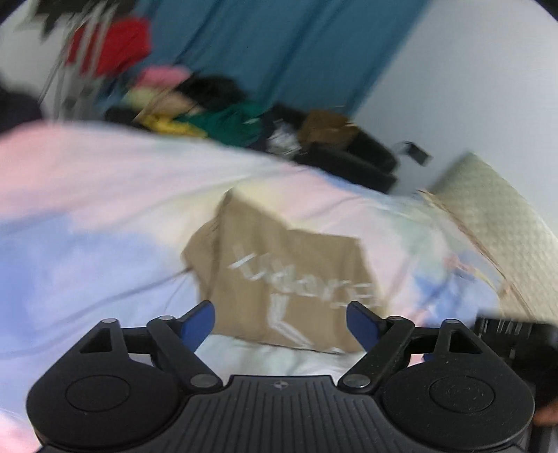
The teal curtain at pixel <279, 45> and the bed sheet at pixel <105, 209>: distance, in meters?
Around 1.395m, point to point.

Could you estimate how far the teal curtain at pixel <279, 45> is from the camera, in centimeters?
115.7cm from the camera.

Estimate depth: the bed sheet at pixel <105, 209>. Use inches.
About 11.5in from the camera.

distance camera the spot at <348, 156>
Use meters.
It's 1.173m away.

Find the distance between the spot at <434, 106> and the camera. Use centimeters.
Depth: 124.6cm.

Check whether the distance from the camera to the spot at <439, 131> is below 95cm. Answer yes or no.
no

